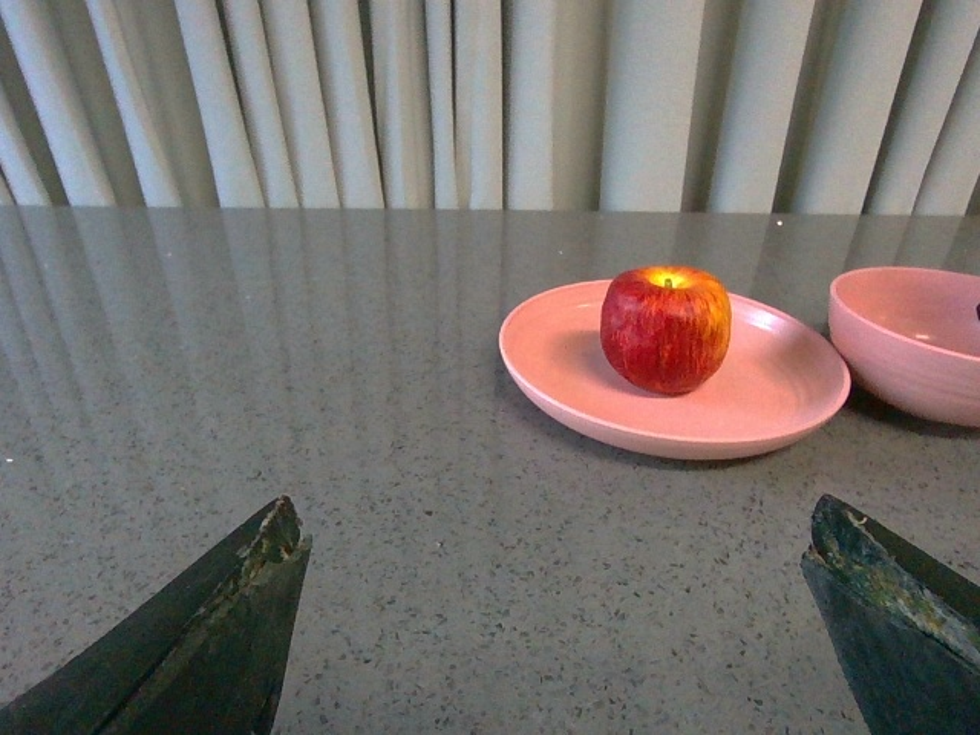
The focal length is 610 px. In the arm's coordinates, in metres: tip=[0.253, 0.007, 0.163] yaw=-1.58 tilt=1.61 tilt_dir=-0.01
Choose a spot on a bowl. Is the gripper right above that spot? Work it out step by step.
Bowl: pixel (916, 374)
Spot straight below the gripper: below the image
Offset right in the image ≈ 0.206 m
Offset up in the image ≈ 0.188 m
Image right, in the arm's axes = (cos(yaw), sin(yaw)) = (cos(-1.58), sin(-1.58)) = (-0.009, -1.000)
Image up, in the arm's axes = (-sin(yaw), cos(yaw)) = (1.000, -0.009)
Move = offset right × image right + offset up × image up = 0.206 × (-0.009, -1.000) + 0.188 × (1.000, -0.009) = (0.186, -0.208) m
Target = tip + move = (0.253, 0.007) + (0.186, -0.208) = (0.439, -0.201) m
Length of the move = √(0.186² + (-0.208)²) = 0.279 m
Lined up (within 0.02 m)? 0.279 ≥ 0.02, so no
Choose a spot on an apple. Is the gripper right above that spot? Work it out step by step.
Apple: pixel (665, 328)
Spot straight below the gripper: below the image
Offset right in the image ≈ 0.082 m
Offset up in the image ≈ 0.208 m
Image right, in the arm's axes = (cos(yaw), sin(yaw)) = (cos(-1.58), sin(-1.58)) = (-0.009, -1.000)
Image up, in the arm's axes = (-sin(yaw), cos(yaw)) = (1.000, -0.009)
Move = offset right × image right + offset up × image up = 0.082 × (-0.009, -1.000) + 0.208 × (1.000, -0.009) = (0.207, -0.084) m
Target = tip + move = (0.253, 0.007) + (0.207, -0.084) = (0.460, -0.077) m
Length of the move = √(0.207² + (-0.084)²) = 0.223 m
Lined up (within 0.02 m)? 0.223 ≥ 0.02, so no
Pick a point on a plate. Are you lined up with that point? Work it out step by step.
Plate: pixel (781, 383)
Spot straight below the gripper: below the image
Offset right in the image ≈ 0.166 m
Offset up in the image ≈ 0.235 m
Image right, in the arm's axes = (cos(yaw), sin(yaw)) = (cos(-1.58), sin(-1.58)) = (-0.009, -1.000)
Image up, in the arm's axes = (-sin(yaw), cos(yaw)) = (1.000, -0.009)
Move = offset right × image right + offset up × image up = 0.166 × (-0.009, -1.000) + 0.235 × (1.000, -0.009) = (0.234, -0.168) m
Target = tip + move = (0.253, 0.007) + (0.234, -0.168) = (0.487, -0.161) m
Length of the move = √(0.234² + (-0.168)²) = 0.288 m
Lined up (within 0.02 m)? 0.288 ≥ 0.02, so no
